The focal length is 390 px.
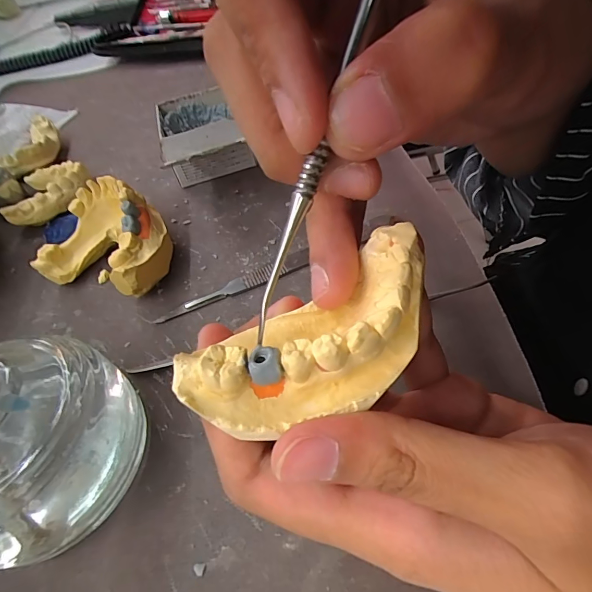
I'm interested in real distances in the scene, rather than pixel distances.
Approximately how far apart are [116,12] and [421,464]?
66.3 centimetres

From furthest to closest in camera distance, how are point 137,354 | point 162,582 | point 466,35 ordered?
point 137,354, point 162,582, point 466,35

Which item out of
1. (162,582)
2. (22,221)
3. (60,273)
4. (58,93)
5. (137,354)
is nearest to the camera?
(162,582)

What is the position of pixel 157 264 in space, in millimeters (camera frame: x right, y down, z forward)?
(-73, -16, 206)

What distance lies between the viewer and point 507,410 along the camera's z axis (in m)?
0.124

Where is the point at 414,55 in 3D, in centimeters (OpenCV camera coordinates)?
(2.1, -4.2, 6.8)

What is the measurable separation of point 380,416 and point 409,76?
0.224ft

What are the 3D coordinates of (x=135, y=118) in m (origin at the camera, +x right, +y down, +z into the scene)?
(-0.141, -0.157, 0.347)

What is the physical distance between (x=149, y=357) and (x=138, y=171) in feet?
0.561

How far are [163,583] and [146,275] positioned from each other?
0.130 meters

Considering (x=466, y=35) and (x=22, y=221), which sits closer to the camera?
(x=466, y=35)

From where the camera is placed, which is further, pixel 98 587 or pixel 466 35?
pixel 98 587

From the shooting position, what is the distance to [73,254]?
225 millimetres

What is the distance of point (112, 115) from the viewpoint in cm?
35.5

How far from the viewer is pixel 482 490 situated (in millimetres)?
78

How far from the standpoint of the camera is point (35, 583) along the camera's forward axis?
13.4 cm

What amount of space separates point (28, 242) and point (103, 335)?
4.37 inches

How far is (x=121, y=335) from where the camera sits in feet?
0.651

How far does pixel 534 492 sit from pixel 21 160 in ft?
1.179

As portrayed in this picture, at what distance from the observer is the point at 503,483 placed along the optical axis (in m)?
0.077

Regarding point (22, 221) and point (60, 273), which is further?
point (22, 221)

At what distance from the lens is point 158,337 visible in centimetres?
19.3

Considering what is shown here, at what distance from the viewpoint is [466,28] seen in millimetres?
63
